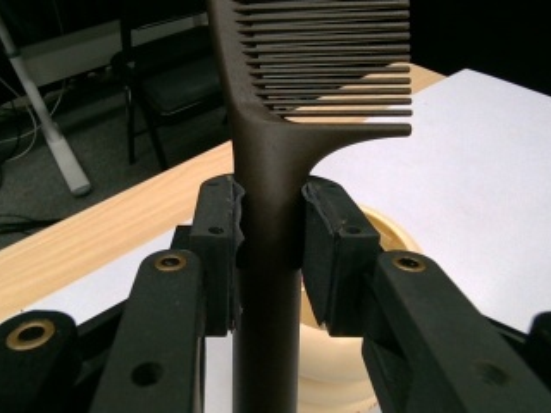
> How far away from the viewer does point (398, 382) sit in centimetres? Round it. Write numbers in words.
seven centimetres
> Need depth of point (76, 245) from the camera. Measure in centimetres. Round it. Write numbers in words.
thirty-four centimetres
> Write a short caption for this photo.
Gripper holding a dark brown comb
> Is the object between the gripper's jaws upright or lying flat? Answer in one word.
Upright
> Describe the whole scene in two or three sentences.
A black two-jaw gripper holds a dark brown comb by its handle, with the teeth pointing to the right. Behind it, a cream-coloured round container sits on a white surface with a light wood strip beside it. A dark chair and a carpeted floor are visible in the background.
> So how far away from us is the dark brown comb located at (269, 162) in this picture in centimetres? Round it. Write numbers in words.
ten centimetres
